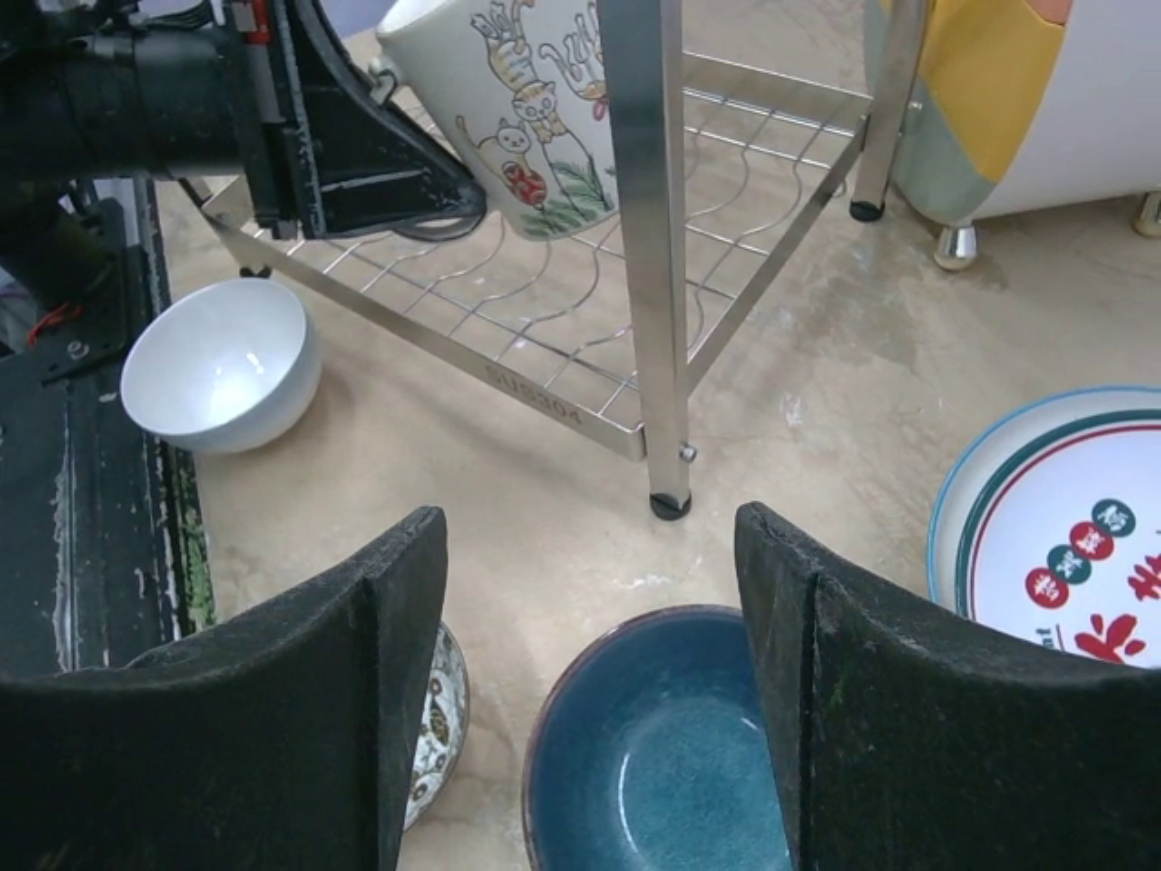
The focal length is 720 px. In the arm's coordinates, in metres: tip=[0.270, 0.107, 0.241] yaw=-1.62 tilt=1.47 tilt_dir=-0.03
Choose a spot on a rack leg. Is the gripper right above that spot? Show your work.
Rack leg: pixel (639, 28)
Where the gripper would land: (665, 729)
Error right in the image ~ 0.020 m, ignoring height (the point only appears left of the landing spot because of the viewpoint)
Error up in the image ~ 0.112 m
Image right, in the arm's axes = (cos(yaw), sin(yaw)) = (cos(-1.62), sin(-1.62)) = (-0.049, -0.999)
Image up, in the arm's axes = (-sin(yaw), cos(yaw)) = (0.999, -0.049)
Move = error right * image right + error up * image up = 0.020 * (-0.049, -0.999) + 0.112 * (0.999, -0.049) = (0.111, -0.025) m
Target = tip + move = (0.270, 0.107) + (0.111, -0.025) = (0.381, 0.082) m
Distance to move = sqrt(0.111**2 + (-0.025)**2) = 0.114 m
Lined up (within 0.02 m)? 0.114 >= 0.02, so no
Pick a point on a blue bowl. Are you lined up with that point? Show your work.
Blue bowl: pixel (646, 766)
Where the gripper would land: (665, 729)
Error right in the image ~ -0.009 m
Error up in the image ~ -0.015 m
Image right, in the arm's axes = (cos(yaw), sin(yaw)) = (cos(-1.62), sin(-1.62)) = (-0.049, -0.999)
Image up, in the arm's axes = (-sin(yaw), cos(yaw)) = (0.999, -0.049)
Move = error right * image right + error up * image up = -0.009 * (-0.049, -0.999) + (-0.015) * (0.999, -0.049) = (-0.015, 0.010) m
Target = tip + move = (0.270, 0.107) + (-0.015, 0.010) = (0.255, 0.117) m
Distance to move = sqrt((-0.015)**2 + 0.010**2) = 0.018 m
Lined up (within 0.02 m)? 0.018 < 0.02, so yes
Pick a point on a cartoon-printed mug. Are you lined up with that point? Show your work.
Cartoon-printed mug: pixel (505, 73)
Where the gripper would land: (665, 729)
Error right in the image ~ -0.037 m
Error up in the image ~ 0.212 m
Image right, in the arm's axes = (cos(yaw), sin(yaw)) = (cos(-1.62), sin(-1.62)) = (-0.049, -0.999)
Image up, in the arm's axes = (-sin(yaw), cos(yaw)) = (0.999, -0.049)
Move = error right * image right + error up * image up = -0.037 * (-0.049, -0.999) + 0.212 * (0.999, -0.049) = (0.214, 0.027) m
Target = tip + move = (0.270, 0.107) + (0.214, 0.027) = (0.484, 0.134) m
Distance to move = sqrt(0.214**2 + 0.027**2) = 0.216 m
Lined up (within 0.02 m)? 0.216 >= 0.02, so no
